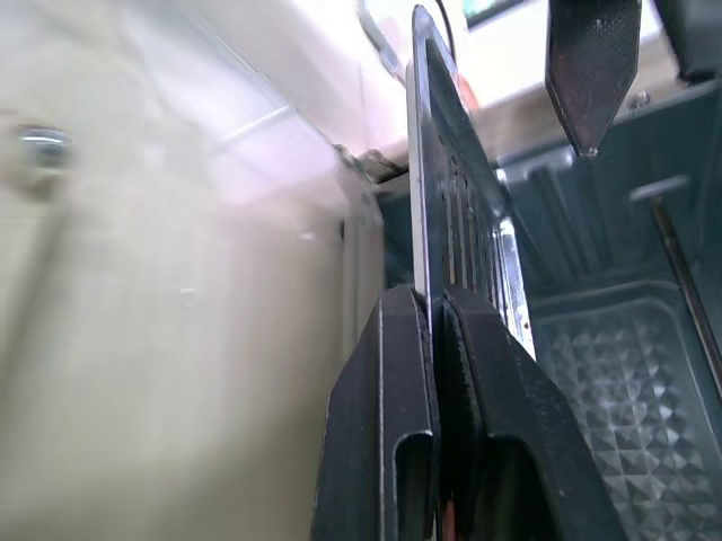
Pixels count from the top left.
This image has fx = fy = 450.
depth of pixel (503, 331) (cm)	7.2
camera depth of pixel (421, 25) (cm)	12.9
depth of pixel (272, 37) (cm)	28.5
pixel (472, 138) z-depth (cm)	17.2
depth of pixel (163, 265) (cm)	16.7
